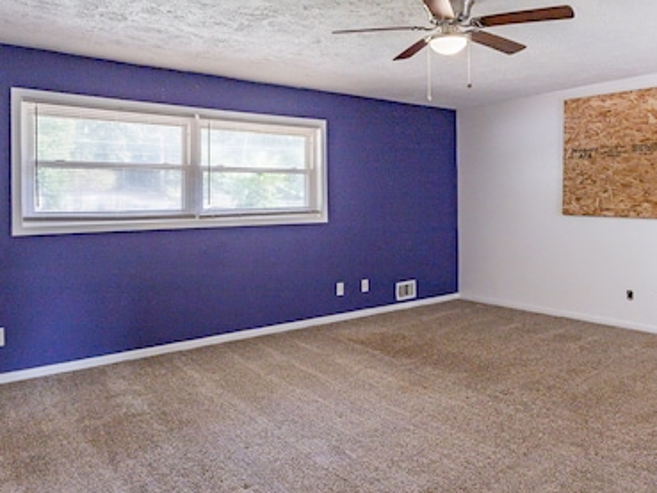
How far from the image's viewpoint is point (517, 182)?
6.16 meters

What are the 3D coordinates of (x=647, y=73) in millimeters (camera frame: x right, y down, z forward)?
(3052, -1660, 4894)

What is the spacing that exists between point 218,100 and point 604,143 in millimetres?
3909

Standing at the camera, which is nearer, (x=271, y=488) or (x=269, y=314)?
(x=271, y=488)

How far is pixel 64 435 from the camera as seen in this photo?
3077 mm

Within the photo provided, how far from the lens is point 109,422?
3.24m

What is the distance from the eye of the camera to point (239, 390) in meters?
3.76

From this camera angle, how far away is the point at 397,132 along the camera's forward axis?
246 inches

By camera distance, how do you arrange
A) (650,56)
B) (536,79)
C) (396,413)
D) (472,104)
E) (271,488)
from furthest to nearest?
(472,104), (536,79), (650,56), (396,413), (271,488)

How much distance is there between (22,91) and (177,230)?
1598mm

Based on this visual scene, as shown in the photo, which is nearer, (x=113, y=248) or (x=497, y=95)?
(x=113, y=248)

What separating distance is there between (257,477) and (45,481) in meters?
1.00

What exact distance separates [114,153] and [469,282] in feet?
15.0

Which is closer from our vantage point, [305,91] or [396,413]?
[396,413]

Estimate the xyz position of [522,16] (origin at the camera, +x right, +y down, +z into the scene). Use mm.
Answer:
(994, -1180, 2609)

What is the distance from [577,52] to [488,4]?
1.48m

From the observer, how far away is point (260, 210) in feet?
17.2

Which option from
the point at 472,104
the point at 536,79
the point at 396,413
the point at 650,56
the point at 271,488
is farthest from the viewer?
the point at 472,104

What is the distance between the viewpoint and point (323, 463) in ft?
8.97

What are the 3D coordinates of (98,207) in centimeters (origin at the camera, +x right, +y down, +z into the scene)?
(-188, -33, 433)

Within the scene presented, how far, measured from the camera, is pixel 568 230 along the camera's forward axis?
5.73 metres

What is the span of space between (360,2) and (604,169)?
3.60 m

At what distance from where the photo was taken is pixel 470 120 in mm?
6614
